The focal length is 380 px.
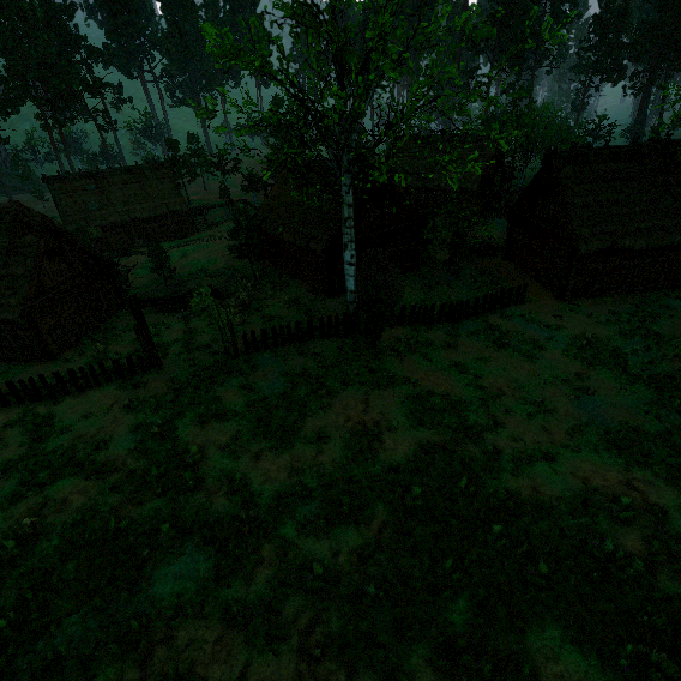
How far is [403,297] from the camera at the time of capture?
24.6 metres

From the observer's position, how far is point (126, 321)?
28.8 meters

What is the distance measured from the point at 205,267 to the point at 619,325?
3190 cm

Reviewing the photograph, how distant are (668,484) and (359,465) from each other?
28.8 feet

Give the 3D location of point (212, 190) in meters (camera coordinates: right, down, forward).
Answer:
(-22.07, -25.93, 66.35)

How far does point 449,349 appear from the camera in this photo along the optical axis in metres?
19.8

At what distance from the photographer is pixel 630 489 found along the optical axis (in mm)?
10868

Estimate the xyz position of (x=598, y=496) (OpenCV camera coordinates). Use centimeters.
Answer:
(717, 435, 1070)

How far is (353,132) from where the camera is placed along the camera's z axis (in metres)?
17.4

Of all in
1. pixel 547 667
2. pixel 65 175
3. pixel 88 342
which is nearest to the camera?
pixel 547 667

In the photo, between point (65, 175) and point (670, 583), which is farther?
point (65, 175)

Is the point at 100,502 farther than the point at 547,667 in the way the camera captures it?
Yes

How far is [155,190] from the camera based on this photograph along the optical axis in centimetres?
4337

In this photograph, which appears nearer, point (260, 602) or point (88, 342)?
point (260, 602)

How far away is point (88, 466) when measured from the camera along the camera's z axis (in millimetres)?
12929

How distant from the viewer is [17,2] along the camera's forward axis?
156 feet

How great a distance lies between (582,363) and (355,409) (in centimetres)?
1128

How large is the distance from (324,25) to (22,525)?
1663 cm

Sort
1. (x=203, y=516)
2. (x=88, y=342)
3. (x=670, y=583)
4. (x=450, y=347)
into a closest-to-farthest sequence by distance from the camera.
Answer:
(x=670, y=583) < (x=203, y=516) < (x=450, y=347) < (x=88, y=342)

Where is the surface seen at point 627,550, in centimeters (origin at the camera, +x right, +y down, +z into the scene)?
(691, 507, 925)

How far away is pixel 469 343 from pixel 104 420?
17344 millimetres

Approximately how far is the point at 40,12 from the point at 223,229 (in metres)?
40.7

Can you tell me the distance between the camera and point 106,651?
777cm
